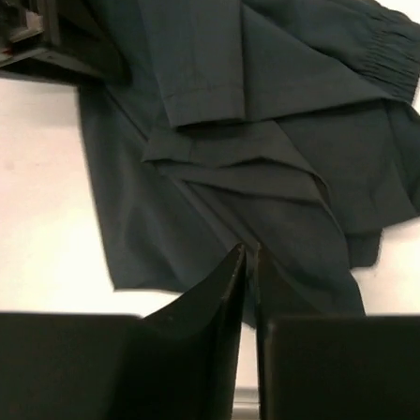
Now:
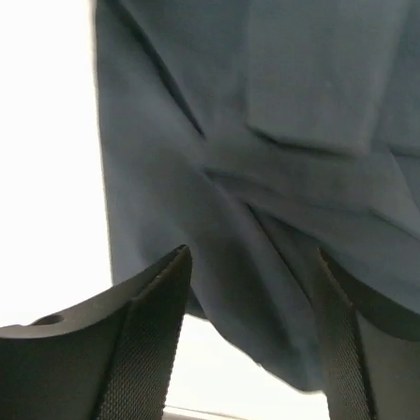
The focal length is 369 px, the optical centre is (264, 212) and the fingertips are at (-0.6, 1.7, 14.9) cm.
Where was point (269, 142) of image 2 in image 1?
[186, 134]
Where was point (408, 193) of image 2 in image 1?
[286, 140]
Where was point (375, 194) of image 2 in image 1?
[263, 147]
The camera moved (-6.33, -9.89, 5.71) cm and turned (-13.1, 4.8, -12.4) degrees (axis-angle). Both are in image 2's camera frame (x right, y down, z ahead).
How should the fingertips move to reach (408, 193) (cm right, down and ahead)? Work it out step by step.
In image 1: (286, 140)
Lens distortion: small
Corrected for the turn = (286, 140) rotated by (13.1, -4.8, 12.4) degrees = (281, 51)
Disparity in y = 51 - 193 = -142 px
Pixels from centre = 51 - 212 = -161 px
Depth = (focal length × move down - pixels from centre × move ahead) / disparity = (369 × (-9.89) - (-161) × 5.71) / (-142) = (-3649.41 - (-919.31)) / (-142) = -2730.1 / (-142) = 19.2 cm
Right of the camera = (x - centre x) × depth / focal length = (408 - 264) × 19.2 / 369 = 7.5 cm
Down from the camera = (y - centre y) × depth / focal length = (193 - 212) × 19.2 / 369 = -1.0 cm
Offset = (right, down, depth) - fingertips = (7.5, -1.0, 19.2) - (-0.6, 1.7, 14.9) = (8.1, -2.7, 4.3) cm
Between the fingers? no
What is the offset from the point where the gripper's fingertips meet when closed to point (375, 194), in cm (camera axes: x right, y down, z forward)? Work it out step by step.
In image 1: (263, 147)
Lens distortion: small
Corrected for the turn = (263, 147) rotated by (13.1, -4.8, 12.4) degrees = (256, 53)
Disparity in y = 53 - 194 = -141 px
Pixels from centre = 53 - 212 = -159 px
Depth = (focal length × move down - pixels from centre × move ahead) / disparity = (369 × (-9.89) - (-159) × 5.71) / (-141) = (-3649.41 - (-907.89)) / (-141) = -2741.52 / (-141) = 19.4 cm
Right of the camera = (x - centre x) × depth / focal length = (375 - 264) × 19.4 / 369 = 5.8 cm
Down from the camera = (y - centre y) × depth / focal length = (194 - 212) × 19.4 / 369 = -0.9 cm
Offset = (right, down, depth) - fingertips = (5.8, -0.9, 19.4) - (-0.6, 1.7, 14.9) = (6.4, -2.6, 4.5) cm
Between the fingers? no
